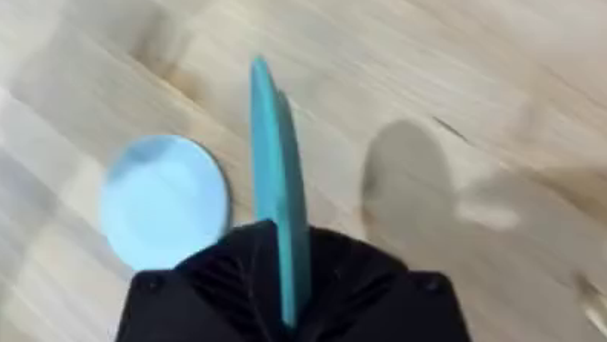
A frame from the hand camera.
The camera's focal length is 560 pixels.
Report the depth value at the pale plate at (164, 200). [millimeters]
It's about 446 mm away.

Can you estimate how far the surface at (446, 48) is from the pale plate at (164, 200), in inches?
About 9.5 in.

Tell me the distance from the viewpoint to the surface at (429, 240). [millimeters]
About 394 mm.

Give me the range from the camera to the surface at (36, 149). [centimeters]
The camera is 48.9 cm from the surface at (36, 149).

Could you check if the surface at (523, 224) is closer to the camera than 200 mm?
no

